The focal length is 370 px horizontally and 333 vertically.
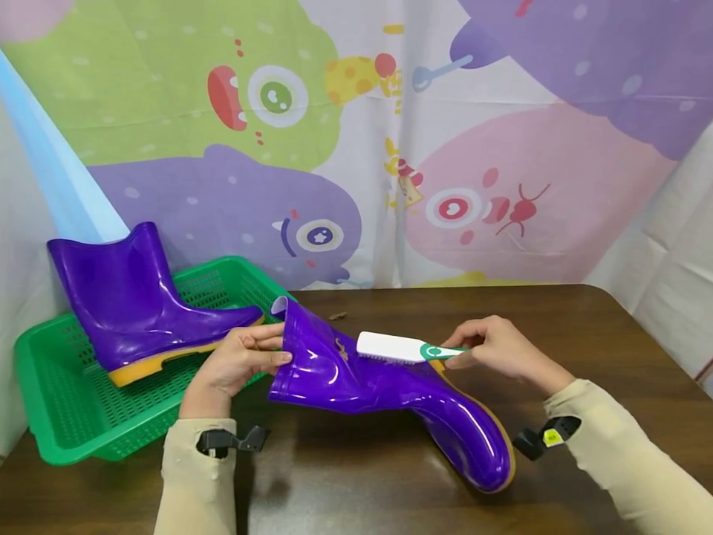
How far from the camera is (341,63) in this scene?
470 millimetres

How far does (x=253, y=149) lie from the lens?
536mm

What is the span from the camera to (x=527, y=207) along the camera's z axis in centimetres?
62.7

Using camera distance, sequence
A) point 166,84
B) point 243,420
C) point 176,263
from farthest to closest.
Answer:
point 176,263
point 243,420
point 166,84

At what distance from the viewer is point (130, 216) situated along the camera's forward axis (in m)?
0.630

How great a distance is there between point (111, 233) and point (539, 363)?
0.679 metres

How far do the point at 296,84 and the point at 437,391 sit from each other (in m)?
0.463

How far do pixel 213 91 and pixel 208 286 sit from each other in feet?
1.180

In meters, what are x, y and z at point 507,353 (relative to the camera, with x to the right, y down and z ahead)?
(0.163, 0.104, 0.406)

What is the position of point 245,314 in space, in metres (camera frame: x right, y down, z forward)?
(-0.186, 0.086, 0.621)

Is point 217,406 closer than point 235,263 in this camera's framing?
Yes

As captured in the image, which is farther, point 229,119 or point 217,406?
point 229,119

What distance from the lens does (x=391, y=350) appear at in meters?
0.484

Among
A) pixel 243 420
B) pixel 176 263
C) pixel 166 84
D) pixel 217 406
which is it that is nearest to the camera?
pixel 217 406

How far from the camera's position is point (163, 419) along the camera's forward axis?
0.479 metres

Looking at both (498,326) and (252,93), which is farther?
(252,93)

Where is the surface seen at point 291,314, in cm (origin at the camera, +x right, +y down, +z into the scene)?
(-8.0, 6.4, 45.8)

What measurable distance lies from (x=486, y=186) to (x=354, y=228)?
9.02 inches

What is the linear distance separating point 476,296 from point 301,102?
21.75 inches

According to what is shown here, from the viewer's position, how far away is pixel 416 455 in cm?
49.7

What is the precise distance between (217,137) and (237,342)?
12.90 inches

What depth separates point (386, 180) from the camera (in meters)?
0.593

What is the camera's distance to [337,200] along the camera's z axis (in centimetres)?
61.6
